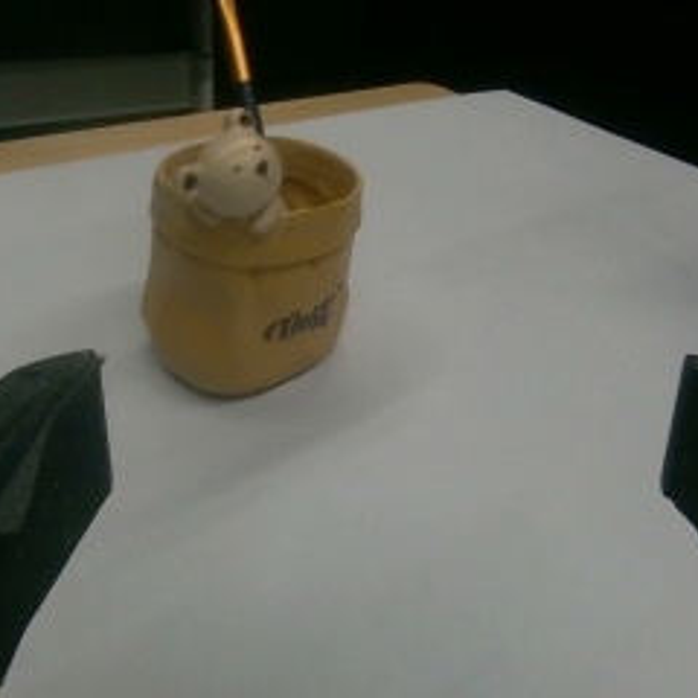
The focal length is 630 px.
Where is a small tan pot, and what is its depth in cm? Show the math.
Pixel: (245, 292)
Endpoints: (153, 257), (347, 274)
Apparent size = sqrt((347 - 153)^2 + (274 - 257)^2) = 195 px
Real size ≈ 7.3 cm
Distance = focal length * real size / apparent size = 630 * 7.3 / 195 = 23.6 cm
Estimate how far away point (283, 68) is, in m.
2.14
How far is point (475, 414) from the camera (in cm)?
25.7
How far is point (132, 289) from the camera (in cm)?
29.9
